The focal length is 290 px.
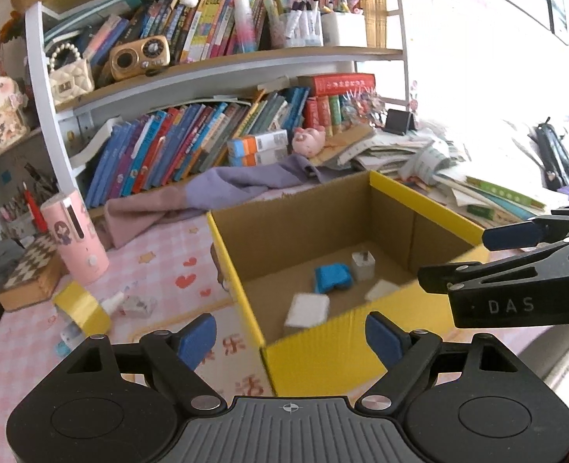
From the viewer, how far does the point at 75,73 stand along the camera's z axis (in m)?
0.456

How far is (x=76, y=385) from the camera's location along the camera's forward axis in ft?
0.180

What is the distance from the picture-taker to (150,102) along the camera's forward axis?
0.768 m

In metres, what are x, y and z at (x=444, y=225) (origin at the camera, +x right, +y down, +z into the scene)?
(0.181, -0.009, 0.295)

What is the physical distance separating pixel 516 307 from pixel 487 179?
20.31 inches

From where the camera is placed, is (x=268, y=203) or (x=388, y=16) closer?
(x=268, y=203)

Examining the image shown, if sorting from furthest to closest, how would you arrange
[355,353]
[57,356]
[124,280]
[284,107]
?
[284,107]
[124,280]
[57,356]
[355,353]

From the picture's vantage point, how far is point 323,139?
0.743 m

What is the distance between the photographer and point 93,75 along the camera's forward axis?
516 millimetres

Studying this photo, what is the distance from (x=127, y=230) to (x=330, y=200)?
0.437 m

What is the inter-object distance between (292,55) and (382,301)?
65.0cm

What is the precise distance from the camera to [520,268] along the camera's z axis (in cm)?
9.0

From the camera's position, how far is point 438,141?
63.0 cm

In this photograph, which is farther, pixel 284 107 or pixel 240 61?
pixel 284 107

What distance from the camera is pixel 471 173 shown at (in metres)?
0.506

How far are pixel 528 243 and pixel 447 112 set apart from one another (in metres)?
1.289

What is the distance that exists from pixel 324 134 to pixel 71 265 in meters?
0.661

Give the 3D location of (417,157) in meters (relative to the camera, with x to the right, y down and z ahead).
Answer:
(0.294, -0.168, 0.584)

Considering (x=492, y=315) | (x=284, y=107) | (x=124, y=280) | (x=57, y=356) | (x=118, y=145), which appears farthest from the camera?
(x=284, y=107)

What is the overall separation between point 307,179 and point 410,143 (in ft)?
0.891

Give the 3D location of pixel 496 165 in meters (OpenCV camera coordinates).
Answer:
(0.916, -0.302, 1.000)

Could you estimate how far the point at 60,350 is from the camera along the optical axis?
30.0 centimetres

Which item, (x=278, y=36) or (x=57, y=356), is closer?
(x=57, y=356)
